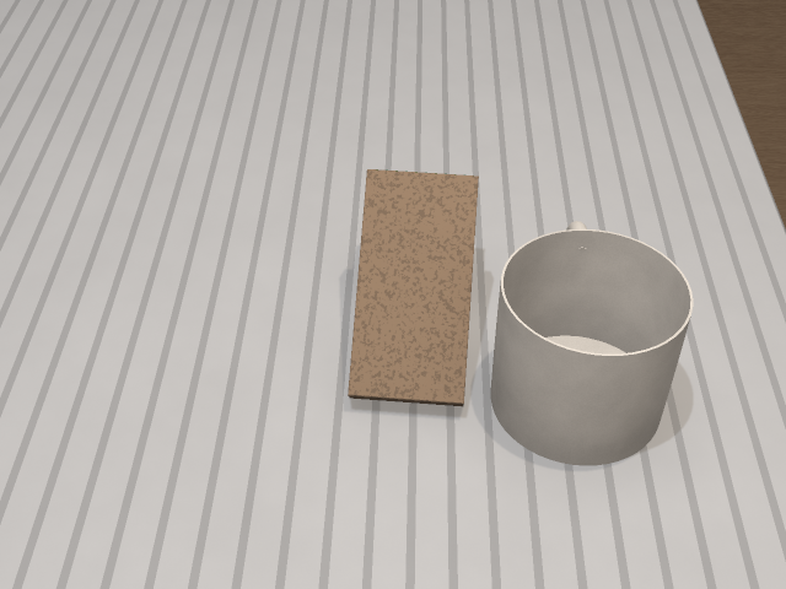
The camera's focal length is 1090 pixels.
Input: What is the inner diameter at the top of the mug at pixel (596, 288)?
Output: Approximately 9.3 centimeters.
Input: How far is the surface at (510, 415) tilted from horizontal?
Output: Approximately 89°.
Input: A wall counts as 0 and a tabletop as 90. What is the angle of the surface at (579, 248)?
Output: Approximately 0°.
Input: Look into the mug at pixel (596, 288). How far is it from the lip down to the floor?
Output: Approximately 7.7 centimeters.
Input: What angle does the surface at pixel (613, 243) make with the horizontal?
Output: Approximately 90°.
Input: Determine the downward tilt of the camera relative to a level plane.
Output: Approximately 42°.
